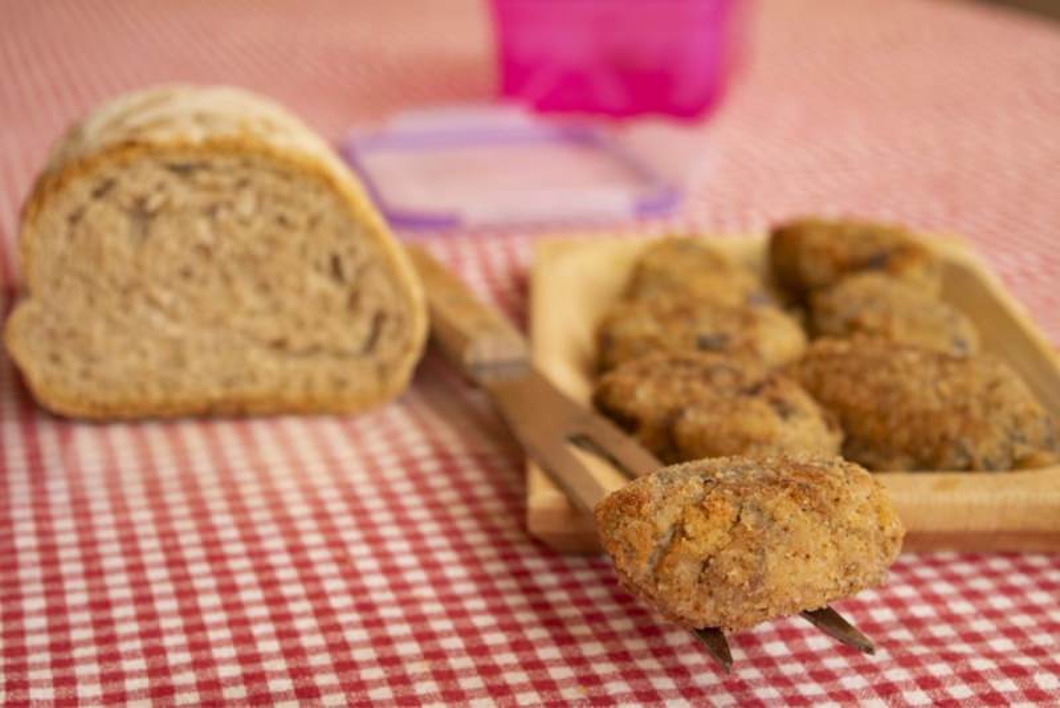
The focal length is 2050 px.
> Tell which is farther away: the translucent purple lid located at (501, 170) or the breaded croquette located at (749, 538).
The translucent purple lid
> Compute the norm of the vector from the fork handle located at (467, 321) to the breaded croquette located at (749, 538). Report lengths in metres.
0.175 m
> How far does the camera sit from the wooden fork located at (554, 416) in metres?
0.560 m
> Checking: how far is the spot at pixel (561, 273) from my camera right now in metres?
0.660 m
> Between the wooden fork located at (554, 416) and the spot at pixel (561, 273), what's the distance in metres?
0.108 m
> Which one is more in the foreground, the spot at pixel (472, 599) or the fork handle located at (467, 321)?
The spot at pixel (472, 599)
